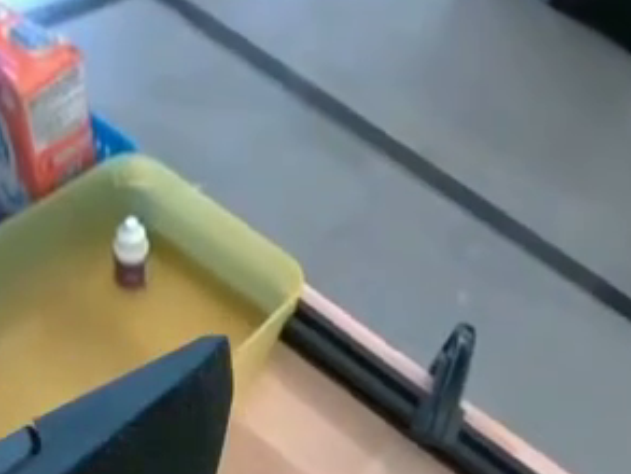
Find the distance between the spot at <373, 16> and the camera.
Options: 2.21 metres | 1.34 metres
2.21 metres
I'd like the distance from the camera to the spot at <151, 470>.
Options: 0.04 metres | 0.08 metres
0.08 metres
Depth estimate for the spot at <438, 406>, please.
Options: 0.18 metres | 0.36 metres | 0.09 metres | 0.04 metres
0.36 metres
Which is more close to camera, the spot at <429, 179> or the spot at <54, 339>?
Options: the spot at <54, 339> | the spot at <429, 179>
the spot at <54, 339>
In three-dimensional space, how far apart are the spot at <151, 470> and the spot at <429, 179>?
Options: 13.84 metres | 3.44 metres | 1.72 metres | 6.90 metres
1.72 metres
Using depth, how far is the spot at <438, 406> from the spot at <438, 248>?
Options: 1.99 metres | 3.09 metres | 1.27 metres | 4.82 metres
1.27 metres
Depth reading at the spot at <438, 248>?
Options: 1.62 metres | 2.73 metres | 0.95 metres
1.62 metres
